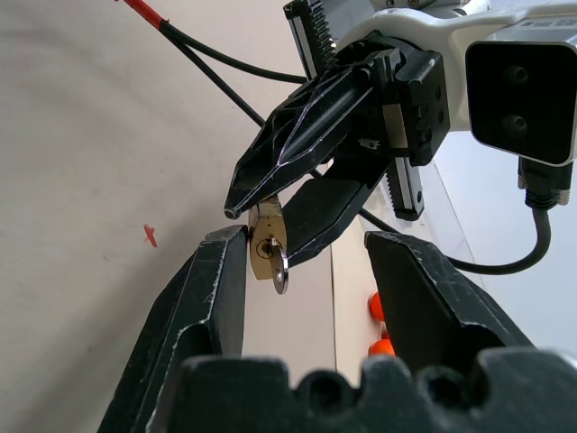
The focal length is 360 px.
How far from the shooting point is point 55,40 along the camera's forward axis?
0.221 m

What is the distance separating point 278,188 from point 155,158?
6.83 inches

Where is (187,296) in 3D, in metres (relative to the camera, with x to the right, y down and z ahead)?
(-0.018, 0.015, 0.067)

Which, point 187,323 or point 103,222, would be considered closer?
point 187,323

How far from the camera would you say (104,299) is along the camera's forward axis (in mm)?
192

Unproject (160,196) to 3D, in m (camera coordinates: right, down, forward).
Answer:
(-0.085, -0.014, 0.245)

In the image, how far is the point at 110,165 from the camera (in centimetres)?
22.1

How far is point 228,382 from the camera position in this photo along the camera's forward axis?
5.6cm

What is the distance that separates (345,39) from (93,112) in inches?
6.45

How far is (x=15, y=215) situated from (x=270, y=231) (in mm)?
142

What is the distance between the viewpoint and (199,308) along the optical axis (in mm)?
64

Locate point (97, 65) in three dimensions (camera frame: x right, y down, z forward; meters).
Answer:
(-0.127, -0.102, 0.239)

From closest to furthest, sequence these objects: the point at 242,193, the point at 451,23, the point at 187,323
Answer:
the point at 187,323 < the point at 242,193 < the point at 451,23

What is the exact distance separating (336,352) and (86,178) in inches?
11.15

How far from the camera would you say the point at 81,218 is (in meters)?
0.196

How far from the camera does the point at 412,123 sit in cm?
13.4

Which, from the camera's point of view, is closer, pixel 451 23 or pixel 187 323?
pixel 187 323

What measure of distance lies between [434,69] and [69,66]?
0.705 ft

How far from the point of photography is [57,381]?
6.40 inches

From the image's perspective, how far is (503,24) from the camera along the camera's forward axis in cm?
12.3

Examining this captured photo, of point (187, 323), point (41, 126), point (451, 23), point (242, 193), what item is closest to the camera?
point (187, 323)

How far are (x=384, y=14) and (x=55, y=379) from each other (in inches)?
8.42

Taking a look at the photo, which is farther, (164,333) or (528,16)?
(528,16)
